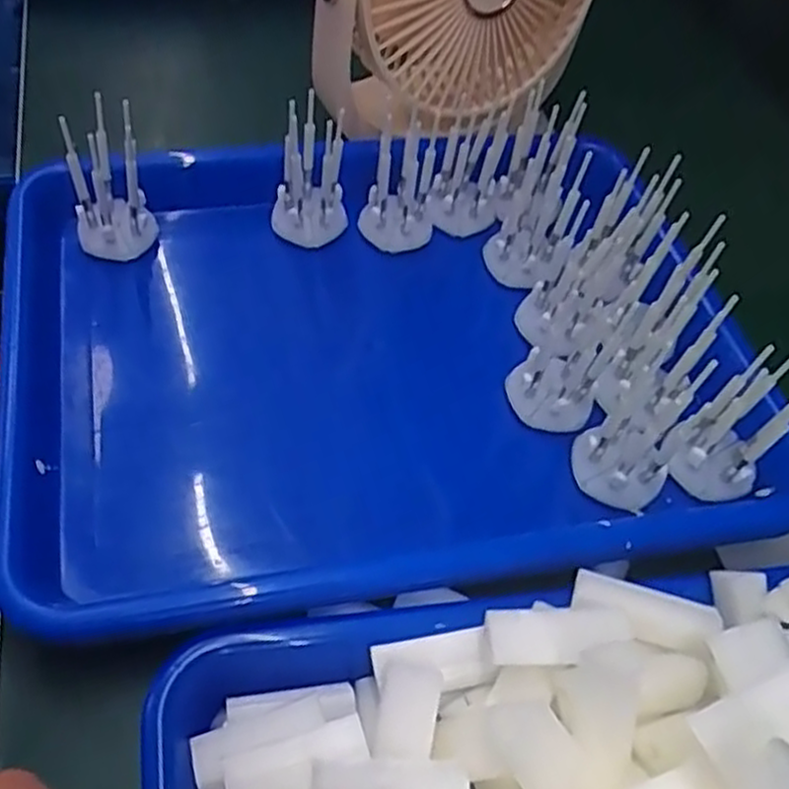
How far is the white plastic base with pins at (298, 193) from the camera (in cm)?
39.0
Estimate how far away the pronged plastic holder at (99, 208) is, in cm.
37.1
